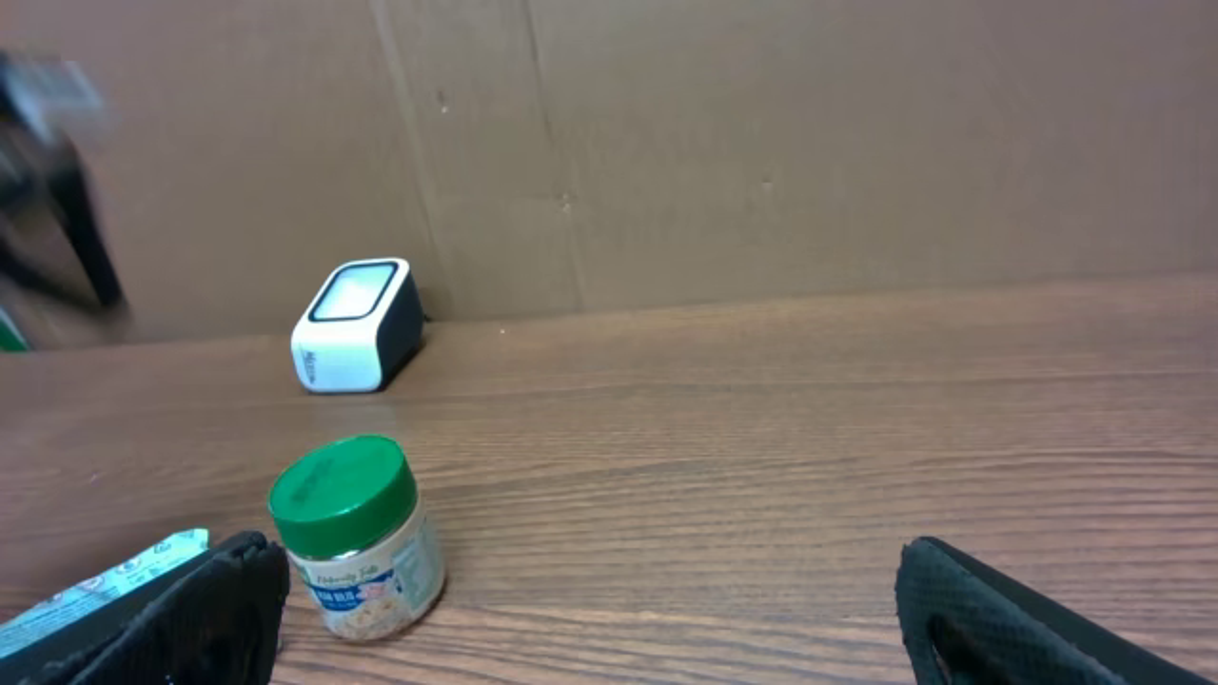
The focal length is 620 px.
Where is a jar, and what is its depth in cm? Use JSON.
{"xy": [356, 531], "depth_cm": 28.2}
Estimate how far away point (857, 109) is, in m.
0.53
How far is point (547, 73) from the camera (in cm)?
55.9
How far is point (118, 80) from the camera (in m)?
0.65
